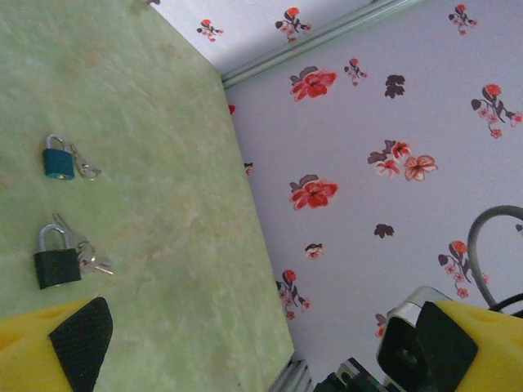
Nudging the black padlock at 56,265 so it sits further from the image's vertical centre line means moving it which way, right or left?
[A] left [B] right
[A] left
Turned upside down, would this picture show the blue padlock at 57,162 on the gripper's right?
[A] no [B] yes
[B] yes
